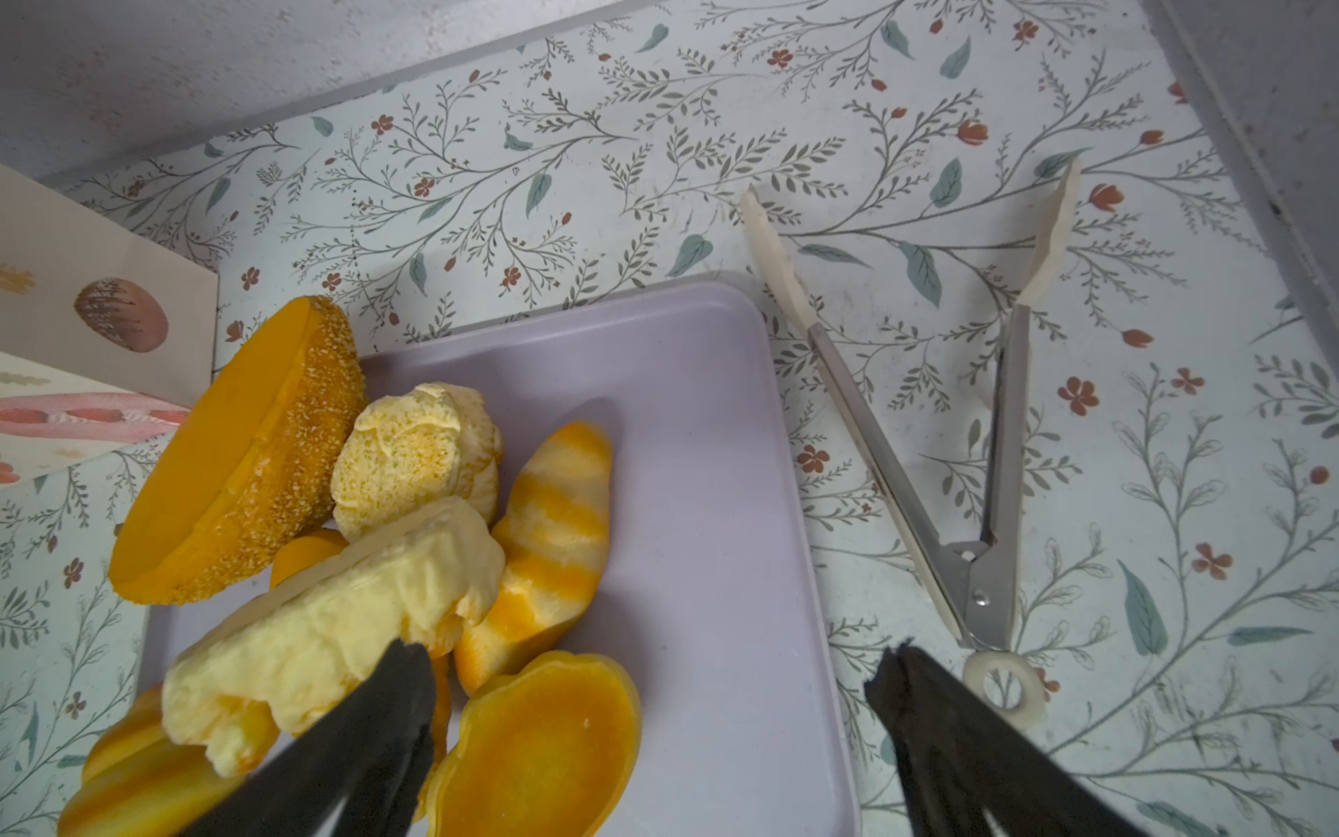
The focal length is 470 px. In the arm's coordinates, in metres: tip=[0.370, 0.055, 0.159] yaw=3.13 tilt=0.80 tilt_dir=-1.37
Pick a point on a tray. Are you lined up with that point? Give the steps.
Tray: pixel (653, 364)
Going straight down, the gripper lands at: (721, 613)
Error right in the picture ≈ -0.033 m
Error up in the picture ≈ 0.123 m
Picture right, in the arm's axes = (cos(yaw), sin(yaw)) = (cos(3.13), sin(3.13)) = (-1.000, 0.012)
Picture up, in the arm's axes = (-sin(yaw), cos(yaw)) = (-0.012, -1.000)
Move = error right × picture right + error up × picture up = -0.033 × (-1.000, 0.012) + 0.123 × (-0.012, -1.000) = (0.032, -0.123) m
Target = tip + move = (0.370, 0.055) + (0.032, -0.123) = (0.402, -0.068) m
Length of the move = √(0.032² + (-0.123)²) = 0.127 m
Lined up (within 0.02 m)? 0.127 ≥ 0.02, so no
